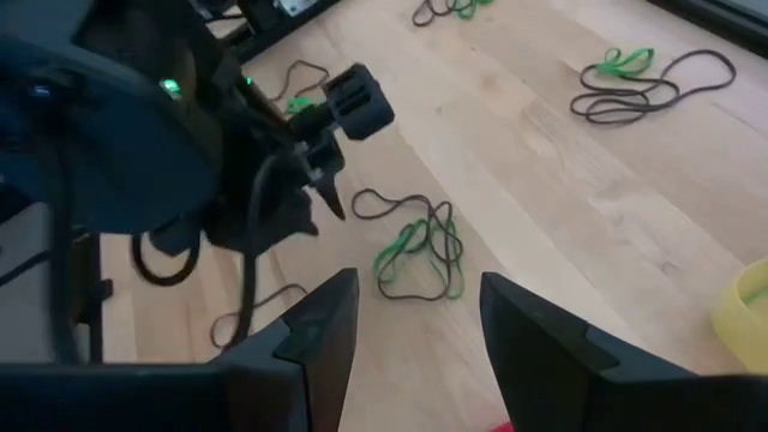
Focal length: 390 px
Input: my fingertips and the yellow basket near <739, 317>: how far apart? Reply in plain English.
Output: The distance separating the yellow basket near <739, 317> from the fingertips is 0.24 meters.
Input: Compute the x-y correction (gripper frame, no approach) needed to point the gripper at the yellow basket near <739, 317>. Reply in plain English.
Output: To center the yellow basket near <739, 317> on the tool axis, the gripper moves 0.20 meters right and 0.08 meters down.
